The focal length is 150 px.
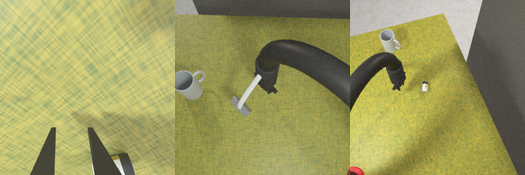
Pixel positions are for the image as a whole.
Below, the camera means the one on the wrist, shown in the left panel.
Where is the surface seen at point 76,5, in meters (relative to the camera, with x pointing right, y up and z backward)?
(-0.008, 0.060, -0.108)

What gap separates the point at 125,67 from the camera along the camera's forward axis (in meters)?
0.142

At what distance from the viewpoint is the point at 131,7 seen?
0.378 feet

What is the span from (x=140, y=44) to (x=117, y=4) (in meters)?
0.038

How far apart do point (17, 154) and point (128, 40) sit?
7.70 inches

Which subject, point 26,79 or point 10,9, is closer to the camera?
point 10,9

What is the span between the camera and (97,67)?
13.7cm

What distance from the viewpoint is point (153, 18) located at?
0.122m

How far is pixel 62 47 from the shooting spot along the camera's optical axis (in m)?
0.123

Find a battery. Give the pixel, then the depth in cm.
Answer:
(123, 164), 19.7 cm

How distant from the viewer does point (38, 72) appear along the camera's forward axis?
13.2cm

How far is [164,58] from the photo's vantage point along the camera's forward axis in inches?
5.59

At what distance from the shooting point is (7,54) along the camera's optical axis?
0.119 meters

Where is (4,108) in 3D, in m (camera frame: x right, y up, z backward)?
(-0.090, -0.023, -0.149)

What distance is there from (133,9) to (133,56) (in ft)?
0.123
